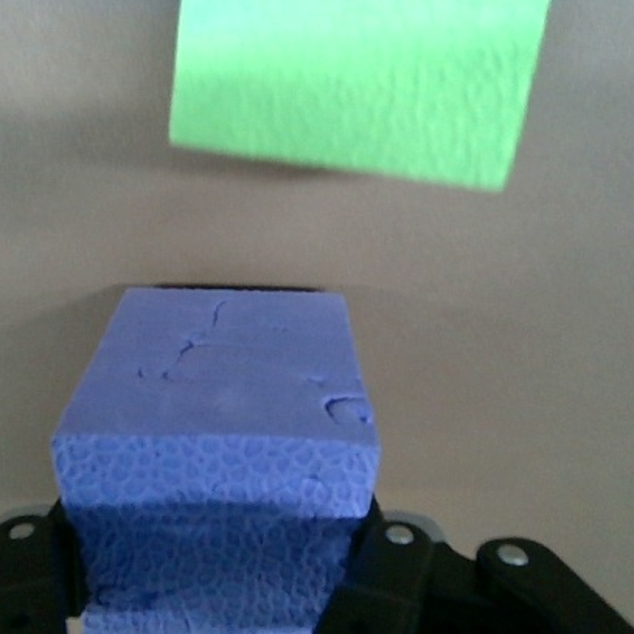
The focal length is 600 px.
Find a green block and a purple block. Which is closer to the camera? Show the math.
Green block: at (369, 28), depth ≈ 9.5 cm
Purple block: at (221, 386), depth ≈ 12.1 cm
Depths: 9.5 < 12.1
Closer to the camera: green block
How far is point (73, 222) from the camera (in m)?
0.164
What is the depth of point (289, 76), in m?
0.097
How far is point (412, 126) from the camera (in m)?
0.100
